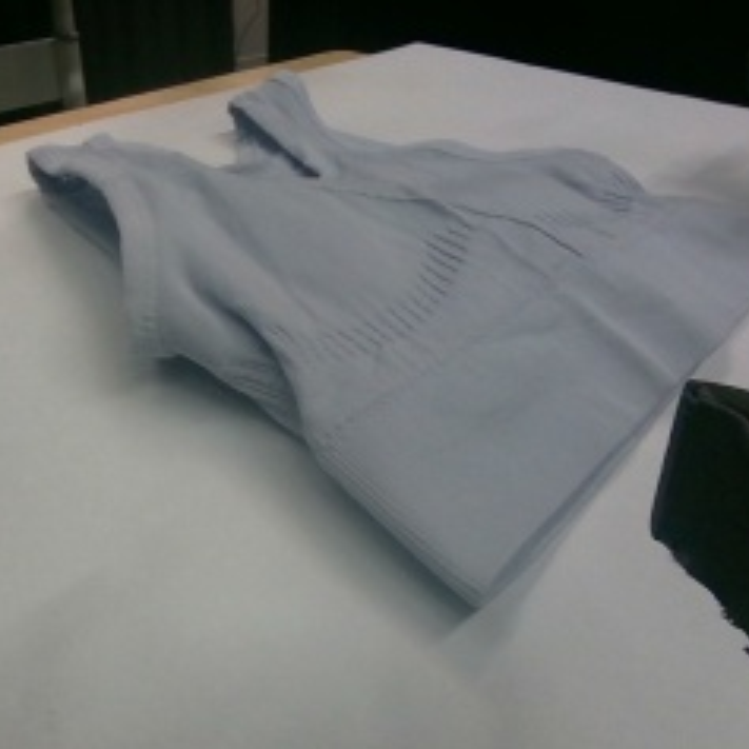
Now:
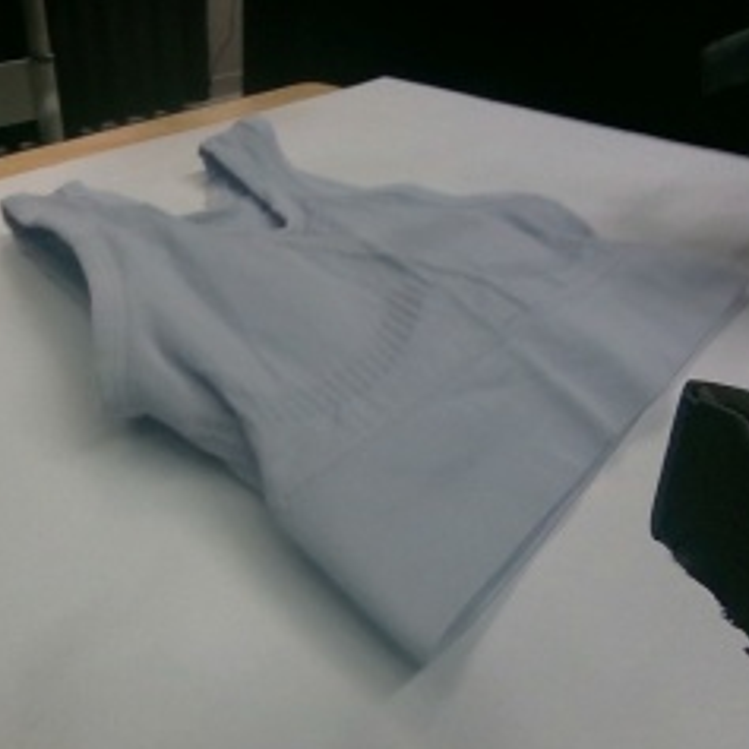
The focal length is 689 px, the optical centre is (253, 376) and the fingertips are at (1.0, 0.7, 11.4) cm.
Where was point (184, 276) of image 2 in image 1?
[217, 218]
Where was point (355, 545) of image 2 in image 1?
[401, 483]
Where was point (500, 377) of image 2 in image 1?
[551, 322]
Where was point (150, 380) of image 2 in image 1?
[182, 318]
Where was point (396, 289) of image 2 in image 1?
[439, 232]
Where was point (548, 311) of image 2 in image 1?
[598, 259]
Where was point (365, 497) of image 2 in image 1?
[410, 436]
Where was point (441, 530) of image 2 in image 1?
[492, 472]
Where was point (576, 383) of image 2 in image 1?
[631, 331]
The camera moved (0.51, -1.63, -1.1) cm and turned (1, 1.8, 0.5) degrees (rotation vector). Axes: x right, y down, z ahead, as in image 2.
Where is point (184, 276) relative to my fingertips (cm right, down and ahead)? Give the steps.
Same point in image 1: (217, 218)
Lens distortion: small
Corrected for the turn = (217, 218) rotated by (-1, -1.8, -0.5) degrees = (194, 231)
Disparity in y = 231 - 276 = -45 px
Pixels from centre = 231 - 376 = -145 px
Depth = (focal length · move down - pixels from centre · move ahead) / disparity = (689 · (-1.63) - (-145) · (-1.1)) / (-45) = (-1123.07 - 159.5) / (-45) = -1282.57 / (-45) = 28.5 cm
Right of the camera = (x - centre x) · depth / focal length = (184 - 253) · 28.5 / 689 = -2.9 cm
Down from the camera = (y - centre y) · depth / focal length = (276 - 376) · 28.5 / 689 = -4.1 cm
From the fingertips = (right, down, depth) - fingertips = (-2.9, -4.1, 28.5) - (1.0, 0.7, 11.4) = (-3.9, -4.8, 17.1) cm
Between the fingers? no
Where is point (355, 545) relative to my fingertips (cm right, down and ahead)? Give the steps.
Same point in image 1: (401, 483)
Lens distortion: small
Corrected for the turn = (401, 483) rotated by (-1, -1.8, -0.5) degrees = (380, 493)
Disparity in y = 493 - 545 = -52 px
Pixels from centre = 493 - 376 = 117 px
Depth = (focal length · move down - pixels from centre · move ahead) / disparity = (689 · (-1.63) - 117 · (-1.1)) / (-52) = (-1123.07 - (-128.7)) / (-52) = -994.37 / (-52) = 19.1 cm
Right of the camera = (x - centre x) · depth / focal length = (355 - 253) · 19.1 / 689 = 2.8 cm
Down from the camera = (y - centre y) · depth / focal length = (545 - 376) · 19.1 / 689 = 4.7 cm
From the fingertips = (right, down, depth) - fingertips = (2.8, 4.7, 19.1) - (1.0, 0.7, 11.4) = (1.8, 4.0, 7.7) cm
Between the fingers? no
